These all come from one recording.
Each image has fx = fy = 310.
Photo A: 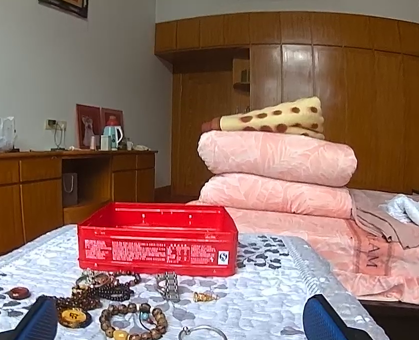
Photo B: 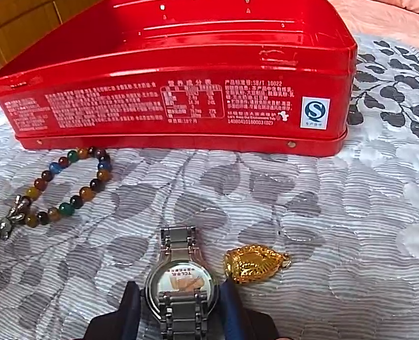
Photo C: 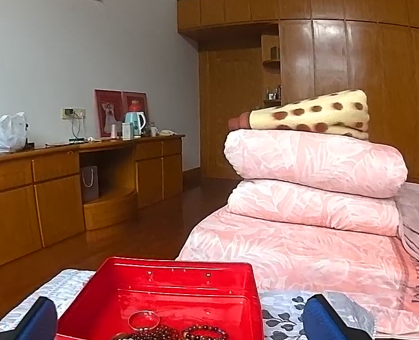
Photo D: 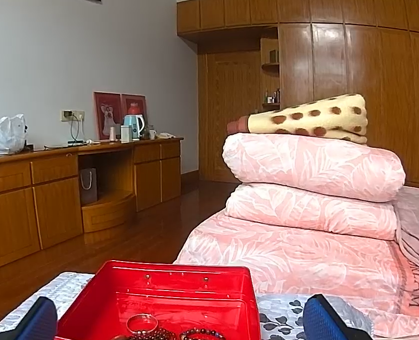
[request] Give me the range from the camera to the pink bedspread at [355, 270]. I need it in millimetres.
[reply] 764
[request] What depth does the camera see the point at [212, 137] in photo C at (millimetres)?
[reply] 4426
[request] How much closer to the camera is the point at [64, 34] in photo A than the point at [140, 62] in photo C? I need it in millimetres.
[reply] 704
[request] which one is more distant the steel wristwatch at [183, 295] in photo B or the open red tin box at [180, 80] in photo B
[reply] open red tin box
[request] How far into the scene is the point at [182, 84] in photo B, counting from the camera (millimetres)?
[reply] 161
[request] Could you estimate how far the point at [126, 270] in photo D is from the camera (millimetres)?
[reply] 502
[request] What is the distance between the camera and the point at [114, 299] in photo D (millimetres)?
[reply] 485
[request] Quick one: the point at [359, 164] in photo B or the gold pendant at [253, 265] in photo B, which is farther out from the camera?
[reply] point at [359, 164] in photo B
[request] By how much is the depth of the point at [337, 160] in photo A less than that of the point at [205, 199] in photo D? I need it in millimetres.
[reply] 2163
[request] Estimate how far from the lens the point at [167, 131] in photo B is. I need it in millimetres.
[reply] 185
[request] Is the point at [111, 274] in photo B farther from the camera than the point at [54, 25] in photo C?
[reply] nope
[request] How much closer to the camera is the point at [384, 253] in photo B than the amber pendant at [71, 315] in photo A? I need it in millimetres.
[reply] 155
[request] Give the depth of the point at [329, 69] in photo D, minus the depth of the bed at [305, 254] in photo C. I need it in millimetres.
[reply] 2337
